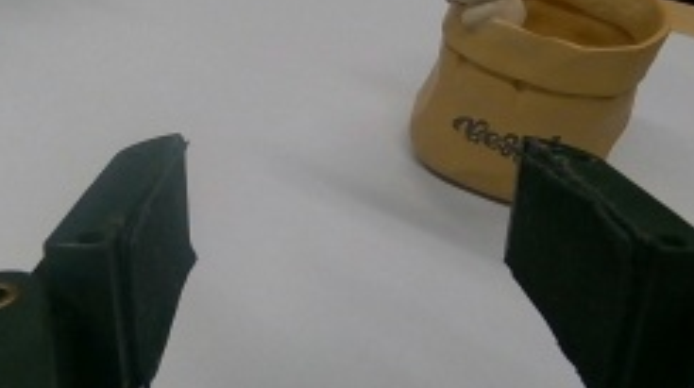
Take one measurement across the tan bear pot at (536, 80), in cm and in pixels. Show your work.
Actual size ≈ 7.1 cm
Opposite edges: (443, 45), (628, 115)
Apparent size = √((628 − 443)² + (115 − 45)²) = 198 px
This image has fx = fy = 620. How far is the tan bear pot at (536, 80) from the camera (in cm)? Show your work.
Distance = focal length × actual size ÷ apparent size = 620 × 7.1 ÷ 198 = 22.2 cm
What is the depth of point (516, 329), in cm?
20.8
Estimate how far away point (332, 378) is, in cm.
19.4
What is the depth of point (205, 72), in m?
0.327
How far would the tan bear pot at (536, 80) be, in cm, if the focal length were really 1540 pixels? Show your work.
Distance = focal length × actual size ÷ apparent size = 1540 × 7.1 ÷ 198 = 55.2 cm
